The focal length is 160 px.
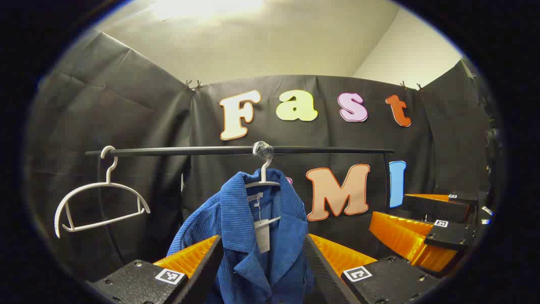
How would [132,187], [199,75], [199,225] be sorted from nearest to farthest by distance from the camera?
[199,225], [132,187], [199,75]

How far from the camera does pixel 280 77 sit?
3.178ft

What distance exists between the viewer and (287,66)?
2041 mm

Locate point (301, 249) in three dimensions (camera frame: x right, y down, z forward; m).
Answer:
(0.072, 0.238, 0.286)

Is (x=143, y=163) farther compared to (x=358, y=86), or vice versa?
(x=358, y=86)

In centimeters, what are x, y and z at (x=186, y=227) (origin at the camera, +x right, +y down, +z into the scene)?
(-10.2, 10.3, 15.8)

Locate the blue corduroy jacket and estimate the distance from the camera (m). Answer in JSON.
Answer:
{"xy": [263, 246], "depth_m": 0.285}

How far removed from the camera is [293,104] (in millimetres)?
883

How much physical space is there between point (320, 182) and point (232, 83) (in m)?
0.905

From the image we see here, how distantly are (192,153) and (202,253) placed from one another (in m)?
0.231

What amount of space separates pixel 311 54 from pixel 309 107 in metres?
1.579

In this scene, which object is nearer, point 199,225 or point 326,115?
point 199,225

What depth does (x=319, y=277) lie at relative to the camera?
75 mm

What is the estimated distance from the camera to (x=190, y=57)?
1.758 m

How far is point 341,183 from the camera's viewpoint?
2.406ft

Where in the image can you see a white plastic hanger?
(263, 181)

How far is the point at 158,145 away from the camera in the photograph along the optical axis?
678 mm

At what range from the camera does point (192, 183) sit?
852mm

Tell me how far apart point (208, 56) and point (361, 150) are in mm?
2353
